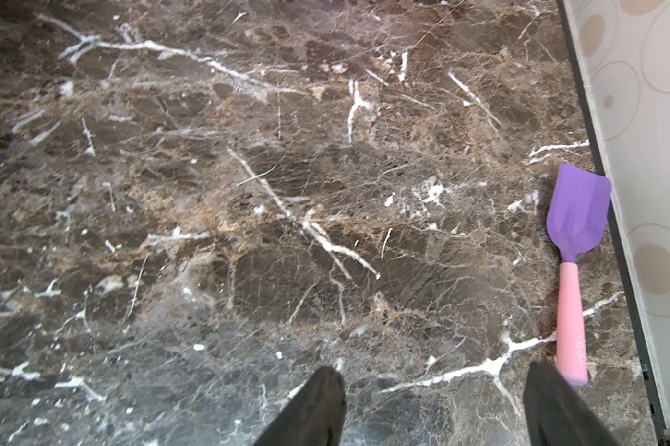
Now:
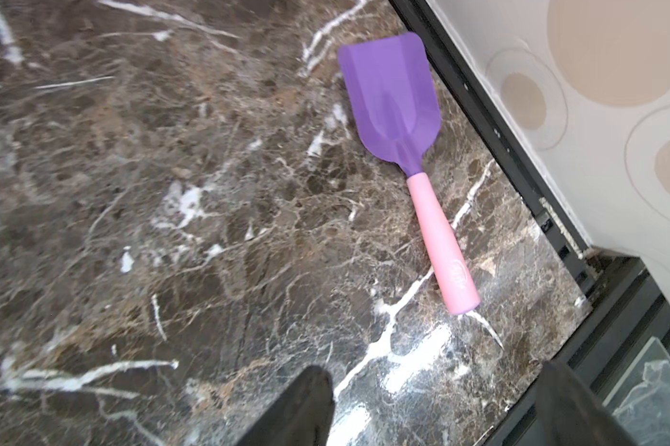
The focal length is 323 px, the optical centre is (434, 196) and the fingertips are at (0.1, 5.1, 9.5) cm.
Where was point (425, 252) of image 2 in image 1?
[554, 321]
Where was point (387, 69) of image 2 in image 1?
[580, 190]
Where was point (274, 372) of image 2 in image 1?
[424, 327]
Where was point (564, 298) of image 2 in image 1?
[642, 445]
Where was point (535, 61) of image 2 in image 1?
out of view
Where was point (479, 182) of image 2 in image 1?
[607, 300]
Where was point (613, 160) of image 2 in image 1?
out of view
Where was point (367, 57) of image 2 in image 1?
[573, 176]
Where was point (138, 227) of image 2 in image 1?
[404, 186]
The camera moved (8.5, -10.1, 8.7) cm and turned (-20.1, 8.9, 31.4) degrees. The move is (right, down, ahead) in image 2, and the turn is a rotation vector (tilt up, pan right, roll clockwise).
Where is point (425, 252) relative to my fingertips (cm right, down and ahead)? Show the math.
Same point in image 1: (554, 321)
Lens distortion: small
Without the rotation = (554, 321) rotated by (20.1, -8.9, -31.4) degrees = (512, 144)
Parallax in y = 144 - 252 = -108 px
Pixels from centre = 144 - 196 = -52 px
Depth = (focal length · move down - pixels from centre · move ahead) / parallax = (323 · (-10.1) - (-52) · 8.7) / (-108) = (-3262.3 - (-452.4)) / (-108) = -2809.9 / (-108) = 26.0 cm
Right of the camera ≈ -0.7 cm
Down from the camera ≈ 4.2 cm
Offset = (right, down, depth) - fingertips = (-0.7, 4.2, 26.0) - (0.1, 5.1, 9.5) = (-0.8, -0.9, 16.5) cm
Would closing now pinch that exact spot? no
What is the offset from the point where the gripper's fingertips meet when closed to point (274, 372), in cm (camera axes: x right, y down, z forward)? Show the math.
Same point in image 1: (424, 327)
Lens distortion: small
Without the rotation = (424, 327) rotated by (20.1, -8.9, -31.4) degrees = (414, 213)
Parallax in y = 213 - 372 = -159 px
Pixels from centre = 213 - 196 = 17 px
Depth = (focal length · move down - pixels from centre · move ahead) / parallax = (323 · (-10.1) - 17 · 8.7) / (-159) = (-3262.3 - 147.9) / (-159) = -3410.2 / (-159) = 21.4 cm
Right of the camera ≈ -10.7 cm
Down from the camera ≈ 10.9 cm
Offset = (right, down, depth) - fingertips = (-10.7, 10.9, 21.4) - (0.1, 5.1, 9.5) = (-10.8, 5.8, 11.9) cm
Would closing now pinch that exact spot? no
